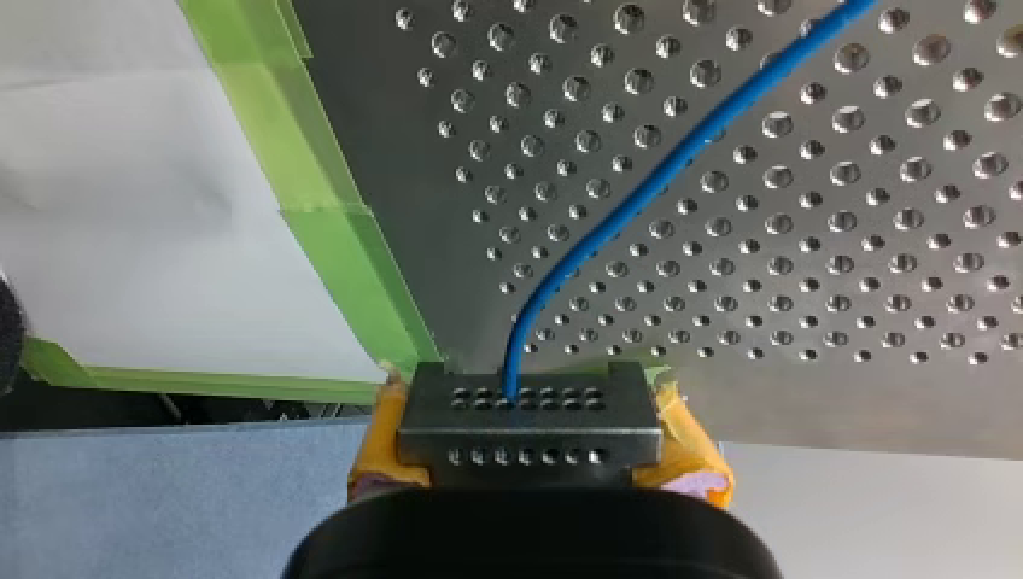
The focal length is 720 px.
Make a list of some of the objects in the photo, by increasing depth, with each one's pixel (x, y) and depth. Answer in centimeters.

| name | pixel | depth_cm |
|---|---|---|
| green tape | [256, 49] | 25.7 |
| white sheet | [141, 227] | 36.0 |
| green tape | [44, 360] | 50.2 |

